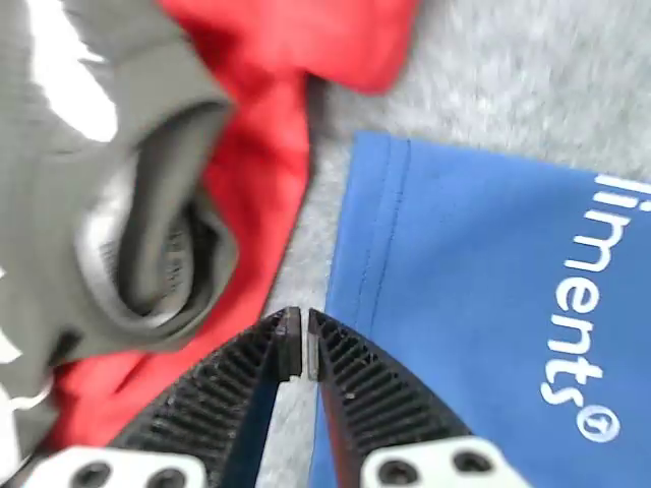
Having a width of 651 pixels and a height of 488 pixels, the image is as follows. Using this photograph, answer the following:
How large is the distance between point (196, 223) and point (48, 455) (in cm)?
10.1

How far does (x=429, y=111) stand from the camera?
6.21 inches

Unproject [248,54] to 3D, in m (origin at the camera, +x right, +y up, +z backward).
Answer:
(-0.019, 0.052, -0.131)

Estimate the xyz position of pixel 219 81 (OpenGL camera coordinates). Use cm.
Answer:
(-2.9, 4.8, -14.2)

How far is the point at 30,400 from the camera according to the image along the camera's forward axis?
0.494 feet

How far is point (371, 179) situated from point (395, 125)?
21mm

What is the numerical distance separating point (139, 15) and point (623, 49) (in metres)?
0.152

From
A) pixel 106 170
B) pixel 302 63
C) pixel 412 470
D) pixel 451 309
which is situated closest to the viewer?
pixel 412 470

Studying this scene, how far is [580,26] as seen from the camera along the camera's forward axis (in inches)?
6.09

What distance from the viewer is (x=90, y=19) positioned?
0.106 meters

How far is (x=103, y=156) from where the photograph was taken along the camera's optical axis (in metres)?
0.106

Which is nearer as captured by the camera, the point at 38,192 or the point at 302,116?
the point at 38,192

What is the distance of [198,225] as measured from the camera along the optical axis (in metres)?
0.144

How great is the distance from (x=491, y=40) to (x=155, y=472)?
157mm

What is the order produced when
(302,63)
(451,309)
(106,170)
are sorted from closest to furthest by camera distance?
(106,170)
(302,63)
(451,309)

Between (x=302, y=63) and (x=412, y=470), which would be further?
(x=302, y=63)

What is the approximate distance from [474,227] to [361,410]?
8.4cm

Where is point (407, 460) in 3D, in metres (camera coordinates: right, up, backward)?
(0.014, -0.034, -0.073)

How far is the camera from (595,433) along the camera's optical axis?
159 mm

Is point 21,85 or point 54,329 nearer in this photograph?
point 21,85

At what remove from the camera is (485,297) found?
153mm

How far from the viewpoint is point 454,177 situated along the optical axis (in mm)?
152
